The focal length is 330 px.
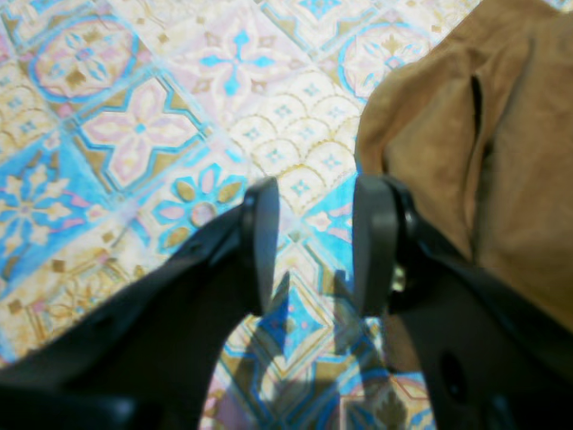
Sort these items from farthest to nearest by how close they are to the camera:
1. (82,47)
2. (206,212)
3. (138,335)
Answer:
(82,47), (206,212), (138,335)

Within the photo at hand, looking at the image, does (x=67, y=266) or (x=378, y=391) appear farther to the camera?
(x=67, y=266)

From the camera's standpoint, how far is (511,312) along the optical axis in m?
0.06

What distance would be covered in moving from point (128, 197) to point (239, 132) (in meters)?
0.09

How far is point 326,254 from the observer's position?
0.21 meters

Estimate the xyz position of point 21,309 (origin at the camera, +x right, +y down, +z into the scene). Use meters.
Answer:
(-0.167, 0.060, 0.225)

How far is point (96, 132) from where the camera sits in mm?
267

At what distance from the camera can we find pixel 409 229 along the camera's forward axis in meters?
0.09

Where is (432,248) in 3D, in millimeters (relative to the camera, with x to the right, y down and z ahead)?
(37, 8, 79)

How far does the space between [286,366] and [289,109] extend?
7.13 inches

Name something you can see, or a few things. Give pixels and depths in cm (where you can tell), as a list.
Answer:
- t-shirt (564, 179)
- bare patterned table (117, 120): 26.8 cm

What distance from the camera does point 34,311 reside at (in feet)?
0.73

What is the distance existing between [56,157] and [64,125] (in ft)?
0.09

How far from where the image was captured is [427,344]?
0.08 meters

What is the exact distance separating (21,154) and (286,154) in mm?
201

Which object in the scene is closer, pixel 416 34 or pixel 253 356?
pixel 253 356

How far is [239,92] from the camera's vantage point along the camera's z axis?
26.3 centimetres

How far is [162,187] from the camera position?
0.795 ft
